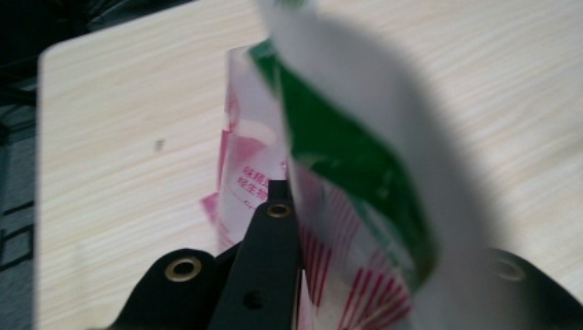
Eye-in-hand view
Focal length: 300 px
Comparing the surface at (21,110) and the surface at (442,123), the smaller distance from the camera belongs to the surface at (442,123).
Taking depth into account, the surface at (142,173) and the surface at (532,105) are 362 millimetres apart.
Comparing how far the surface at (142,173) and the surface at (24,99) are from the camera, the nearer is the surface at (142,173).
distance from the surface at (442,123) to the surface at (58,289) is roughly 340 millimetres
